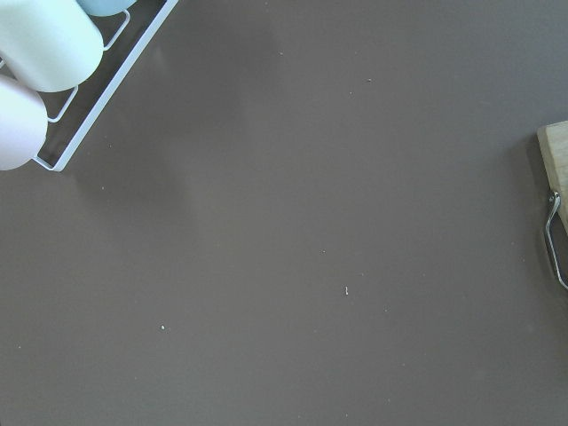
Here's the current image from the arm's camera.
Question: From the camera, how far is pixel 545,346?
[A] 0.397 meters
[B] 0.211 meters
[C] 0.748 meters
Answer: [A]

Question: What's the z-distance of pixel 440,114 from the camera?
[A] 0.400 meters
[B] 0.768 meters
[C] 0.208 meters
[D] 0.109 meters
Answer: [A]

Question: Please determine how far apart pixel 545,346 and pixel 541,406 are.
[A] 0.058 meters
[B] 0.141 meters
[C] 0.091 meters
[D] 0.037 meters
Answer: [A]

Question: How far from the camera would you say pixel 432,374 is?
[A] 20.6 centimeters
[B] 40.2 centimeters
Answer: [B]

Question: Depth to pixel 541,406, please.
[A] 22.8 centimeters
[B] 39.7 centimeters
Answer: [B]

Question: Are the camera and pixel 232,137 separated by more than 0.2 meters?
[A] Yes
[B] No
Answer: [A]

